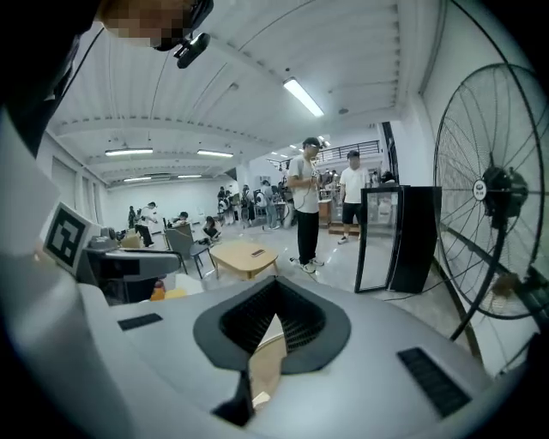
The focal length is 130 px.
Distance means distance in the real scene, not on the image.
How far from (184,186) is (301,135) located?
5.472m

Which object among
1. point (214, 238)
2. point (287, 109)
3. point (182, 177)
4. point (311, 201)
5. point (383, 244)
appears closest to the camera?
point (383, 244)

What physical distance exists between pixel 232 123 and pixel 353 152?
2811mm

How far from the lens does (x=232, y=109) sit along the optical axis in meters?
2.185

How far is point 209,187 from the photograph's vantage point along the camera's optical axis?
5697 mm

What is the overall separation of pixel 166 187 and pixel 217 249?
564.3cm

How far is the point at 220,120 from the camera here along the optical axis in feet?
8.203

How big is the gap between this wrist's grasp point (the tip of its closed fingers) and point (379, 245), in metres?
1.340

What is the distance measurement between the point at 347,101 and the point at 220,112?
107.69 inches

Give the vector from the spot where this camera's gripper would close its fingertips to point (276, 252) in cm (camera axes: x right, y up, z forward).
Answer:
(0.2, -39.6, 131.0)

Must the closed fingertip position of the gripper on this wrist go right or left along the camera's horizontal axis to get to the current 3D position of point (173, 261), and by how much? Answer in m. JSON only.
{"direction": "left", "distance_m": 0.117}

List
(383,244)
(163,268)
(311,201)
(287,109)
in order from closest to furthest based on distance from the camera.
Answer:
(163,268)
(383,244)
(311,201)
(287,109)

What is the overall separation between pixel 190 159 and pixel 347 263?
5.546m

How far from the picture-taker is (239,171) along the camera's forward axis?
5530 millimetres

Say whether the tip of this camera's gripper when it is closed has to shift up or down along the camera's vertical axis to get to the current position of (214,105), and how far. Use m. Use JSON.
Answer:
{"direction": "up", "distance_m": 2.130}

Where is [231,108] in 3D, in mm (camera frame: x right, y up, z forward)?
(-943, 2145, 2148)

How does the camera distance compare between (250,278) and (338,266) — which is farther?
(338,266)

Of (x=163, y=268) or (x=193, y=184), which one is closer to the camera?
(x=163, y=268)

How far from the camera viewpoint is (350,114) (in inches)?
100.58

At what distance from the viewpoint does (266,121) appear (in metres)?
2.884

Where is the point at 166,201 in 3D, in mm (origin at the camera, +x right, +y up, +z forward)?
(-5107, 539, 4914)

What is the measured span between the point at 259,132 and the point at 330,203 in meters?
2.951

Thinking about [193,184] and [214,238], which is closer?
[214,238]

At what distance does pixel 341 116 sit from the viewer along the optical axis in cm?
267.4

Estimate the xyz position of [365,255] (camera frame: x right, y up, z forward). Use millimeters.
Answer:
(823, -402, 1028)

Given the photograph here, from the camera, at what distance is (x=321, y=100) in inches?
83.29

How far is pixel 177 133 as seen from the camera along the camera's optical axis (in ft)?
8.146
